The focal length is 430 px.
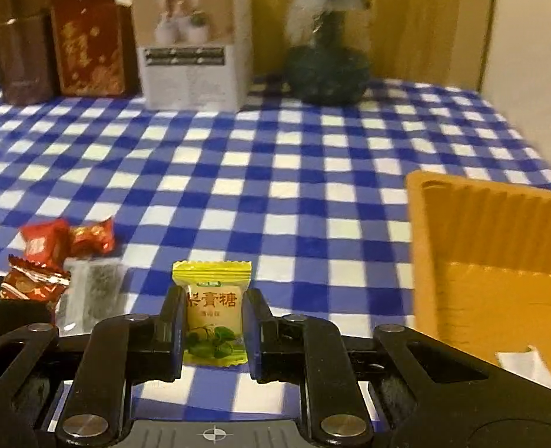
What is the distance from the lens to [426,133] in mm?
543

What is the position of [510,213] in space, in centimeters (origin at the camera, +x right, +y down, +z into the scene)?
(19.2, -0.6, 32.1)

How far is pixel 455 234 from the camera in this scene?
0.337 metres

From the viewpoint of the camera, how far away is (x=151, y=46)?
52.6 centimetres

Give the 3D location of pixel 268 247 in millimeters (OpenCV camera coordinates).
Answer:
(-5, 19, 360)

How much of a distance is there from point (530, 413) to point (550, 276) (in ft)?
1.116

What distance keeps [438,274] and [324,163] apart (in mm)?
189

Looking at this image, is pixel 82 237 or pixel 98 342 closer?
pixel 98 342

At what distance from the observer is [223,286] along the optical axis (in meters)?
0.140

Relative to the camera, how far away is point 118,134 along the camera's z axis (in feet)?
1.693

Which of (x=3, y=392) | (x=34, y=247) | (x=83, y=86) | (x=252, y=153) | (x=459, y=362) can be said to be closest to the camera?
(x=3, y=392)

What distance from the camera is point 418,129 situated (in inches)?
21.67

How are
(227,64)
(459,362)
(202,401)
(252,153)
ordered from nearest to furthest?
(459,362)
(202,401)
(252,153)
(227,64)

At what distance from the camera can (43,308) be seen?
0.516ft

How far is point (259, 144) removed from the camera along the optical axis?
50.1 cm

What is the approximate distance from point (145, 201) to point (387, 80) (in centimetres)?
47.1

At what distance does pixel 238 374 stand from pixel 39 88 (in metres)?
0.553

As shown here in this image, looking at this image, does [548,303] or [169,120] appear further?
[169,120]

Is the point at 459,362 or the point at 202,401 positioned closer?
the point at 459,362

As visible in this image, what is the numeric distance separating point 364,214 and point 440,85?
41.8cm

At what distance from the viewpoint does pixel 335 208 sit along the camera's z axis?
16.03 inches

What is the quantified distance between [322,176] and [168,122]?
222 millimetres

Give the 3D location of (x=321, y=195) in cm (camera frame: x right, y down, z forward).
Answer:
(4.5, -2.7, 42.3)
